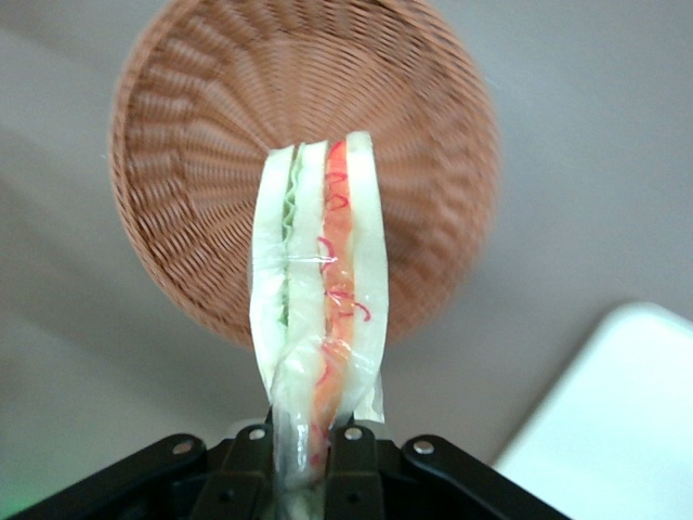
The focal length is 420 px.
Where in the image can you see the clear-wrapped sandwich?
[321, 294]

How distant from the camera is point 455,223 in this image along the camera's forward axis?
1.030 ft

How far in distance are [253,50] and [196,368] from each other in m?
0.304

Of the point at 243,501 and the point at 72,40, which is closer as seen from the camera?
the point at 243,501

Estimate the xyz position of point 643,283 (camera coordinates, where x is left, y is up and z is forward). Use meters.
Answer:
(-0.247, -0.015, 0.350)

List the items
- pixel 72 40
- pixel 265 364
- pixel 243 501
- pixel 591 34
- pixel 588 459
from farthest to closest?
pixel 588 459 → pixel 72 40 → pixel 591 34 → pixel 265 364 → pixel 243 501

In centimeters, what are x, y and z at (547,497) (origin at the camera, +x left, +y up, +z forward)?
(-19.9, -23.3, 42.0)

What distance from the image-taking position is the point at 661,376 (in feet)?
1.210

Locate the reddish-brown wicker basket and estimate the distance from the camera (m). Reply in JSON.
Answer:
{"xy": [217, 141], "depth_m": 0.350}

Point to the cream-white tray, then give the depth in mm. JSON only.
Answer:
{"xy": [616, 423], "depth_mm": 387}

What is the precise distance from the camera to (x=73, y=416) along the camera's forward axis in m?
0.468

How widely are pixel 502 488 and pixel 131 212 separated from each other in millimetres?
330

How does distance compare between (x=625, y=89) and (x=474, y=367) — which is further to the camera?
(x=474, y=367)

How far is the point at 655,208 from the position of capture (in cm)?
33.2

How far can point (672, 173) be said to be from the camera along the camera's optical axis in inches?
12.73

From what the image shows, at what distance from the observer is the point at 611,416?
1.267 ft

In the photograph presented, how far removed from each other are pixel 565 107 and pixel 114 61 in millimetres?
369

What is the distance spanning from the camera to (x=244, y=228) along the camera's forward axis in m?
0.363

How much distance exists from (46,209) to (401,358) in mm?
368

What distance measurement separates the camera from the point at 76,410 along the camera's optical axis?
18.28 inches
